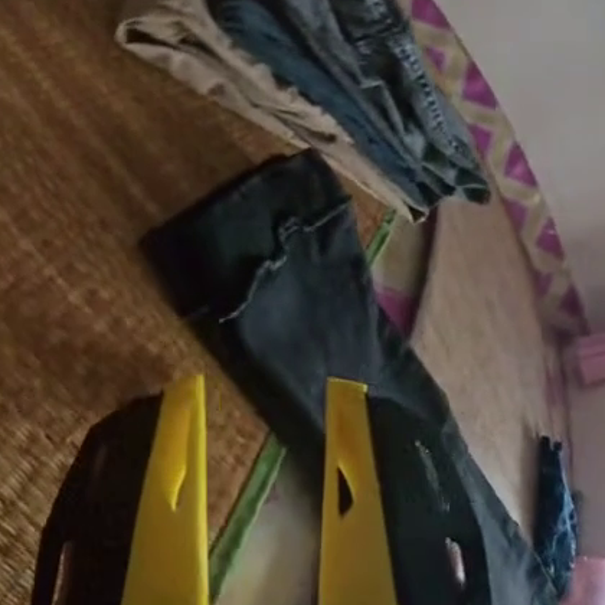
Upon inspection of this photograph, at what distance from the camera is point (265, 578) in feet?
0.650

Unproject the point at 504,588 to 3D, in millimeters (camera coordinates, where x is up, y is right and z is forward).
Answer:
(-381, 294, 438)

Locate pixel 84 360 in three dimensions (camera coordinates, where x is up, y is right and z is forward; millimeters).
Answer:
(-21, -87, 147)

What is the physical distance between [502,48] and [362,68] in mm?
1569

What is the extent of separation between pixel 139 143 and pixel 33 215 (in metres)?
0.082

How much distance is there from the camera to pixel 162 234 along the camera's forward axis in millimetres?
194

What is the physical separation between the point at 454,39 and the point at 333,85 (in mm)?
1548

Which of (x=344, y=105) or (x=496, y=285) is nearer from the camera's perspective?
(x=344, y=105)

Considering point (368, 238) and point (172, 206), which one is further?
point (368, 238)

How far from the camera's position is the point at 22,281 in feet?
0.453

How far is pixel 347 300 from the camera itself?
0.977ft

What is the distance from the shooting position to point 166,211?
209mm

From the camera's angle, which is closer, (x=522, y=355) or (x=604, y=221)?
(x=522, y=355)

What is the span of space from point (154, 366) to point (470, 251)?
74.4 centimetres

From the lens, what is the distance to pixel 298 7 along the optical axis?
0.800 ft

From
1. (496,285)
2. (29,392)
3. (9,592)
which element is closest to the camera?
(9,592)

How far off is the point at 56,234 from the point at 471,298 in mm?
651

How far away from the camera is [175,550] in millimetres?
63

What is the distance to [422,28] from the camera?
56.58 inches

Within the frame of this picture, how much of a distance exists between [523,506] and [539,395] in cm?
51.1

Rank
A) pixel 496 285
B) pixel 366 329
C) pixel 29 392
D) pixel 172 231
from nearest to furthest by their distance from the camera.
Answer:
pixel 29 392, pixel 172 231, pixel 366 329, pixel 496 285

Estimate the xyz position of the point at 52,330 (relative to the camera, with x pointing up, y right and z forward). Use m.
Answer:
(-0.008, -0.097, 0.141)

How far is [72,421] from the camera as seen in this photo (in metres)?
0.134
